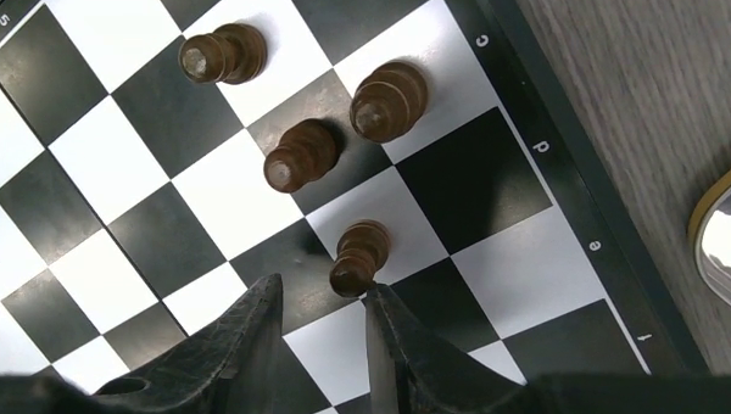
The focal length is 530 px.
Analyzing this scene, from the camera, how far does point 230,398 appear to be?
0.253ft

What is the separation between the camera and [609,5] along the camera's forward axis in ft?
0.472

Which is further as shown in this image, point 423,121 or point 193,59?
point 423,121

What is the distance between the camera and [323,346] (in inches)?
6.85

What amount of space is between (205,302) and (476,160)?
0.331 feet

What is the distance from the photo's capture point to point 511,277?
0.510ft

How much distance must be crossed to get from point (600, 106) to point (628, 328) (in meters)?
0.064

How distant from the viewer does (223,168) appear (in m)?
0.159

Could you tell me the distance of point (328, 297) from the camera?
16.8 cm

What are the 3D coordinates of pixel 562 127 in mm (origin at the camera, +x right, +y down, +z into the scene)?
(50, -20, 140)

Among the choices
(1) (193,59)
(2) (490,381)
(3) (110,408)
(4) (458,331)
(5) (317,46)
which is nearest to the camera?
(3) (110,408)

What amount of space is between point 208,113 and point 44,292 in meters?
0.100

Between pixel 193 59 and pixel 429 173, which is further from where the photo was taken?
pixel 429 173

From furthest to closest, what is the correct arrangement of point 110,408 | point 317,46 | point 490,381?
point 317,46 > point 490,381 > point 110,408

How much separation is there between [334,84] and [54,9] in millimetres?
87

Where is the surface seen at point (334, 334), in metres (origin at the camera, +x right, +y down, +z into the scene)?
(-0.011, 0.042, 0.172)

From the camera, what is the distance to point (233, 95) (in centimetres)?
15.2

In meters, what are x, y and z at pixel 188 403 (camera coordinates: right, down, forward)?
(-0.020, 0.023, 0.058)

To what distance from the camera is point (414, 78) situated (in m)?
0.132

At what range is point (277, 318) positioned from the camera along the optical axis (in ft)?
0.458

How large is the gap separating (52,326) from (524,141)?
0.592 ft

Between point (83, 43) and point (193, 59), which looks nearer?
point (193, 59)

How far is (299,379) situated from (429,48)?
0.116 meters
